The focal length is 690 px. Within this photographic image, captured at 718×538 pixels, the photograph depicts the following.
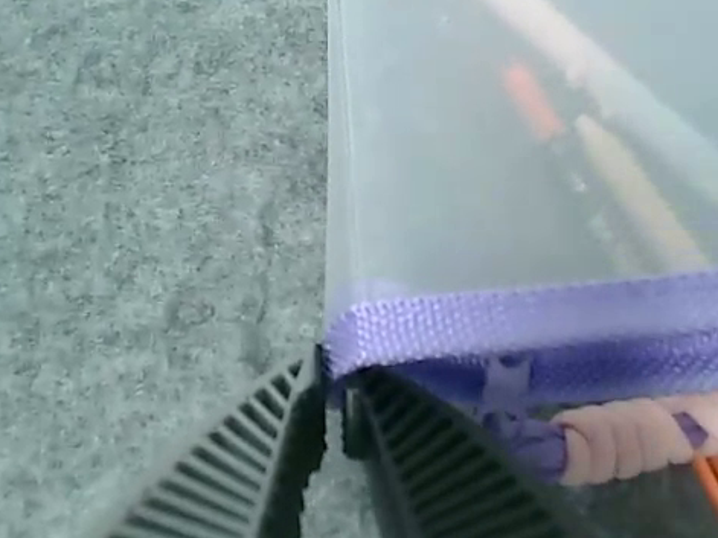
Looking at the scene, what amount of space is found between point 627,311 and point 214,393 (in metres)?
0.101

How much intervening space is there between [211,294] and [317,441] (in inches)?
2.96

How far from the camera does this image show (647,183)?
17.2 cm

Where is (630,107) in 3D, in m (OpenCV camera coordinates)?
(0.072, -0.043, 0.180)

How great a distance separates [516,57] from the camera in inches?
7.37

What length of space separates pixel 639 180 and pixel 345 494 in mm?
106

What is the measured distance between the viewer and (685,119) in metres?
0.177

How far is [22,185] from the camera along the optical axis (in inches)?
7.83

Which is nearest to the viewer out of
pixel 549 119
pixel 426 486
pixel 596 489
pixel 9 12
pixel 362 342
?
pixel 426 486

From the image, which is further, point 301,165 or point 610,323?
point 301,165

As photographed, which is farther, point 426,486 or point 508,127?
point 508,127

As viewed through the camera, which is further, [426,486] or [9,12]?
[9,12]

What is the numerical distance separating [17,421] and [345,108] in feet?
0.384

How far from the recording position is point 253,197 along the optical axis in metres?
0.191

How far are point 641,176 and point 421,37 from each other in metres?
0.071

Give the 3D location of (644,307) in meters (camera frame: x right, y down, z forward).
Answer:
(0.052, 0.007, 0.124)

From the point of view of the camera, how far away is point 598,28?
188 mm

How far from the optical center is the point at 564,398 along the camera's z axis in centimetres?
14.3

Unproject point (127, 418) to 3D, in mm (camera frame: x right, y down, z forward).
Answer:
(-58, 37, 174)

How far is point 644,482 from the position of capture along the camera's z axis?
15.8 cm

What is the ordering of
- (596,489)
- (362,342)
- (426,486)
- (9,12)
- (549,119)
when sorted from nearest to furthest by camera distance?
(426,486) < (362,342) < (596,489) < (549,119) < (9,12)

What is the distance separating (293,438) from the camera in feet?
0.341
